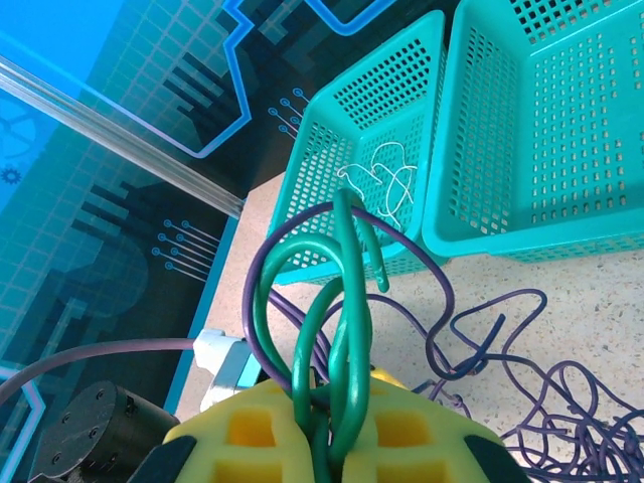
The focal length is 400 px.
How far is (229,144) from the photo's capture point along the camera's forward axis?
0.836 m

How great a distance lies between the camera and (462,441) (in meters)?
0.060

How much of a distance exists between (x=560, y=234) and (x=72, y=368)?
0.822 meters

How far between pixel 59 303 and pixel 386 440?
0.846 m

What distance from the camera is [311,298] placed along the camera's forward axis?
0.592m

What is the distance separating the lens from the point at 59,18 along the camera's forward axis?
0.639 meters

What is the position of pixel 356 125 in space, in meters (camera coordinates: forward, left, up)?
(0.666, -0.056, 0.204)

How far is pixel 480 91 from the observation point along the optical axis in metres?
0.420

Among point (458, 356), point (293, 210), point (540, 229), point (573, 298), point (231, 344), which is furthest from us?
point (293, 210)

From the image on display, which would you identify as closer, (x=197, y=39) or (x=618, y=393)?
(x=618, y=393)

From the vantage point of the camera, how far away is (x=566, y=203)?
362mm

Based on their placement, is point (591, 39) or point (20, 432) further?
point (20, 432)

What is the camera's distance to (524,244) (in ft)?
0.867

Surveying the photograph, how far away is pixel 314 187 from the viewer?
608 mm

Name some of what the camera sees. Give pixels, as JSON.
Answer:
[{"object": "green cables", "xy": [347, 303]}]

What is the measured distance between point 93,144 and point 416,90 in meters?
0.682

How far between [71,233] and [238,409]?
33.79 inches

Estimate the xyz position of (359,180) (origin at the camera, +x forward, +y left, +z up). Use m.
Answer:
(0.629, -0.058, 0.103)
